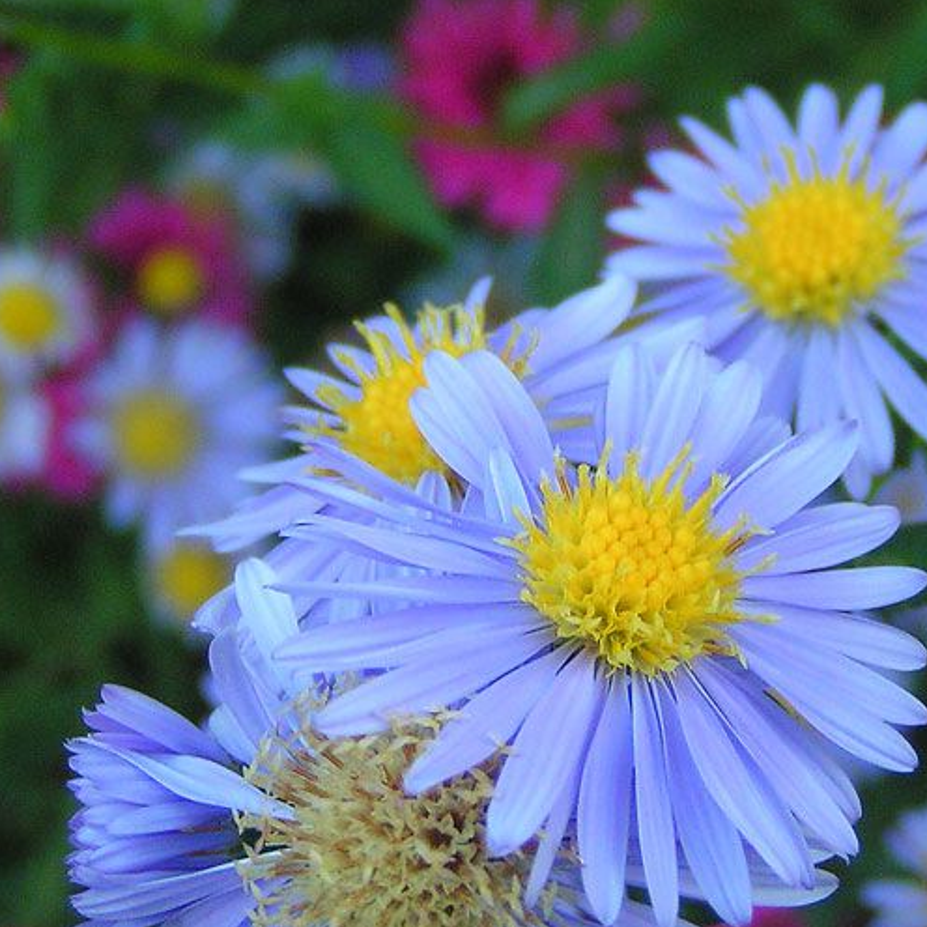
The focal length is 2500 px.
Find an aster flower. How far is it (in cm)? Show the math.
Location: (630, 628)
Endpoints: (361, 471), (905, 769)
Size in pixels = sqrt((905 - 361)**2 + (769 - 471)**2) = 620 px
Actual size ~ 3.0 cm
Distance = focal length * actual size / size in pixels = 2500 * 3.0 / 620 = 12.1 cm
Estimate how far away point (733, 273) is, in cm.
14.6
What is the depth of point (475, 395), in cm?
12.3
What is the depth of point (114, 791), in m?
0.119
